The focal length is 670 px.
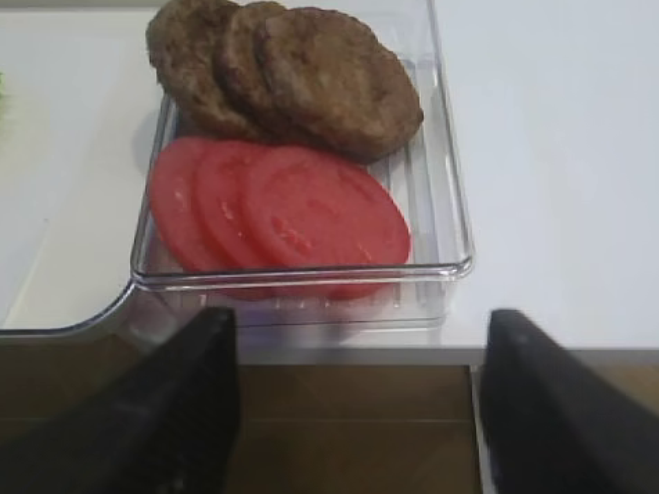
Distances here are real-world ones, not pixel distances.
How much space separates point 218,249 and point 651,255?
20.1 centimetres

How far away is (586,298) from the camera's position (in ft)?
0.991

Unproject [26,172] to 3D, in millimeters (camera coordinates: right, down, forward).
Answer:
(-155, -39, 357)

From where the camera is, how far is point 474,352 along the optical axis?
0.965ft

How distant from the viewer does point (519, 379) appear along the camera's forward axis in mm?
97

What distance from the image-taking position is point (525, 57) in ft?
1.301

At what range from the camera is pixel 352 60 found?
1.128ft

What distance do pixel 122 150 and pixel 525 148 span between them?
21.4 centimetres

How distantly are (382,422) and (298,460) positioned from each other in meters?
0.150

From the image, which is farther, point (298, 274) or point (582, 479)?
point (298, 274)

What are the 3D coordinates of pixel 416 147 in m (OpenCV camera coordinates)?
(0.046, -0.053, 0.355)

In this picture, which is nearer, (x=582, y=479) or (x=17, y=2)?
(x=582, y=479)

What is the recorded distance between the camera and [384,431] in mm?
1136

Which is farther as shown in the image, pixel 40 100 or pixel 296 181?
pixel 40 100

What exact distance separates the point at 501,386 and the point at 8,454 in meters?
0.068

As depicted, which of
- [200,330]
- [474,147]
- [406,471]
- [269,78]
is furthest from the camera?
[406,471]

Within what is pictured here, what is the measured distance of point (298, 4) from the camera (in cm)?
36.4

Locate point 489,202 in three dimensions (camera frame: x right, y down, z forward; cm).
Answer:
(8.0, -2.2, 33.5)

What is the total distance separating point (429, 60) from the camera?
0.390 meters

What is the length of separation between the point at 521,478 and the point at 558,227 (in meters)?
0.245

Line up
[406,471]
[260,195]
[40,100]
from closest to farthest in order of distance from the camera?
[260,195]
[40,100]
[406,471]

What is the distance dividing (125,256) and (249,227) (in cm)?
7.8

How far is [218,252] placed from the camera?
0.271m
